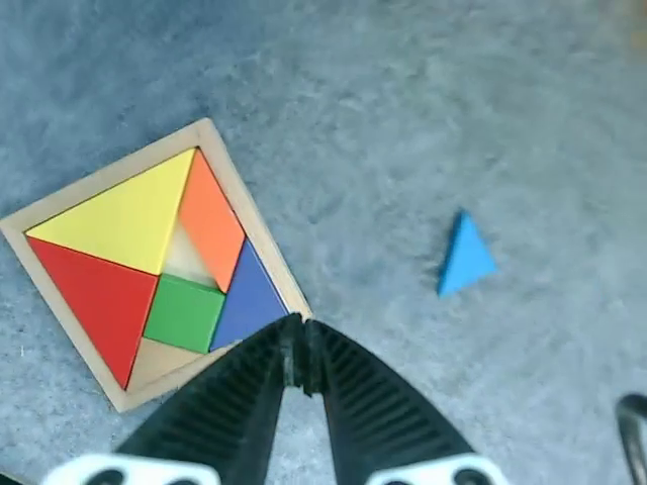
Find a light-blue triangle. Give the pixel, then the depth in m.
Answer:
[465, 258], 0.244 m

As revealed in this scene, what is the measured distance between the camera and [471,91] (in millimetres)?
235

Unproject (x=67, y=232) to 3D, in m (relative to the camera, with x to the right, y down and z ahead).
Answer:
(-0.136, -0.005, 0.232)

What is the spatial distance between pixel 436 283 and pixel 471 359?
5.1cm

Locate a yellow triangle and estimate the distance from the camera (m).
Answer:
(125, 216), 0.231 m

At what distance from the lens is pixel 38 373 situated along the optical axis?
0.840 feet

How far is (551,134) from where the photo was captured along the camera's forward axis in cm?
24.1

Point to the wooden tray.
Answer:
(255,226)

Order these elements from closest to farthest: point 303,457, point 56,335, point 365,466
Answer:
point 365,466
point 56,335
point 303,457

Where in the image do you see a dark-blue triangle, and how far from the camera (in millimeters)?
(247, 298), 243 millimeters

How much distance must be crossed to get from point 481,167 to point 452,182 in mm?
17

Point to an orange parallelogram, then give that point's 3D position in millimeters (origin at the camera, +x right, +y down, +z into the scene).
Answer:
[210,222], at (-64, -10, 234)

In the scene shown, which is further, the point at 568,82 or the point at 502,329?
the point at 502,329

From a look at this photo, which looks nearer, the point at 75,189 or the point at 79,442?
the point at 75,189

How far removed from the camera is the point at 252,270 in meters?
0.240

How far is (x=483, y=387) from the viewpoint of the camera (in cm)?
27.0

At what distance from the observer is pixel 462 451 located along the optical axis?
8.0 centimetres

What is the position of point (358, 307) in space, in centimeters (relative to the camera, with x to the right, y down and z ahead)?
(1.3, 3.6, 25.6)

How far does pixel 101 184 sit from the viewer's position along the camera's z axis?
0.228 m

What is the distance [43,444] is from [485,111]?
1.019 feet

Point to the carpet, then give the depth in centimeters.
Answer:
(405, 122), 23.6 centimeters

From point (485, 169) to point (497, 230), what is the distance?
35mm

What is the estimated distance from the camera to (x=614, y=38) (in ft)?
0.765
